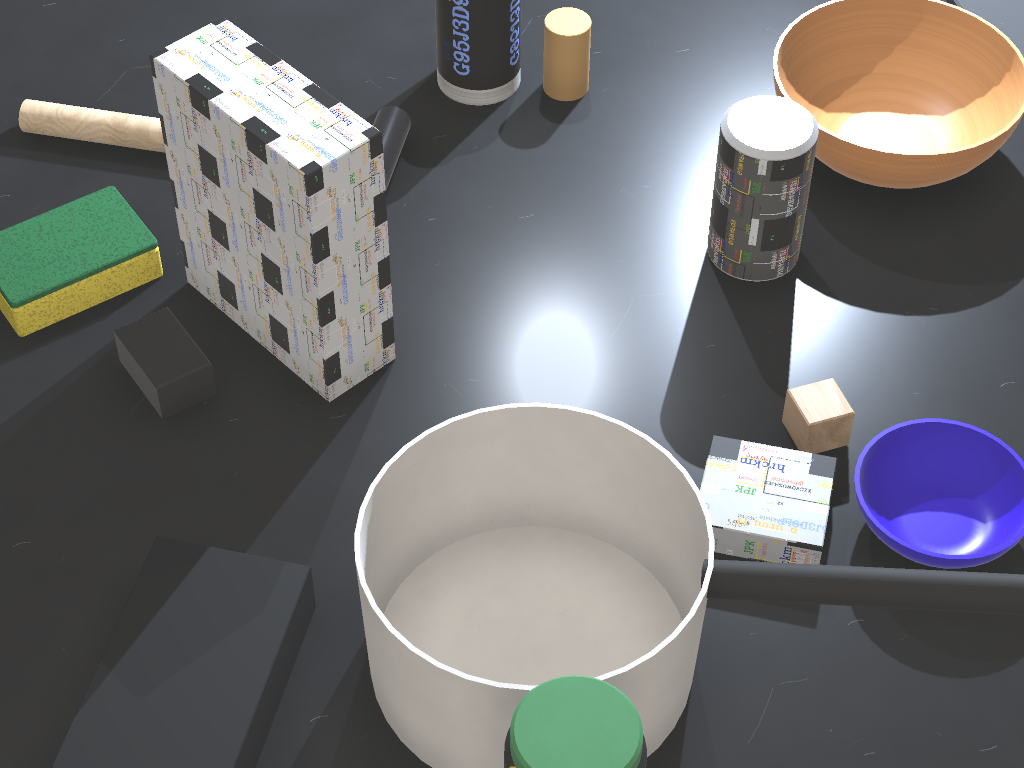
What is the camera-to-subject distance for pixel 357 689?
1129mm

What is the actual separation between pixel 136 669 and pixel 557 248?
1.522 feet

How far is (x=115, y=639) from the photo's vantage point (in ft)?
3.611

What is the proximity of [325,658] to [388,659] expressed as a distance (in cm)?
10.7

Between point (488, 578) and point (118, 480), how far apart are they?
9.96 inches

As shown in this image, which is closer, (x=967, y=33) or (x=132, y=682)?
(x=132, y=682)

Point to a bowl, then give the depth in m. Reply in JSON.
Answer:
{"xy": [942, 492], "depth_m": 1.226}

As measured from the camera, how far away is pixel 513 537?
1200mm

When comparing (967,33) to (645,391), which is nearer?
(645,391)

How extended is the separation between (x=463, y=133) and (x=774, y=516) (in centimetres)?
44.1

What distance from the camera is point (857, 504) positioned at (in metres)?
1.224

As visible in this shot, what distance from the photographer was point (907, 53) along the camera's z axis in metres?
1.485

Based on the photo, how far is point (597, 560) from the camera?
1188 mm

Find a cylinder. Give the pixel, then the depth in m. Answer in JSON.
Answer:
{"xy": [566, 53], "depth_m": 1.457}

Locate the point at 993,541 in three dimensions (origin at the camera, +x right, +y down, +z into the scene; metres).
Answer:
(0.301, 0.098, 1.194)

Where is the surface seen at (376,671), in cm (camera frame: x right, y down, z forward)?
(-7.7, 16.4, 108.9)

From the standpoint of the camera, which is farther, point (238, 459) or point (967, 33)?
point (967, 33)

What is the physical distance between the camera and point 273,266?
1.232m

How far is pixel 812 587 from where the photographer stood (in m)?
1.031
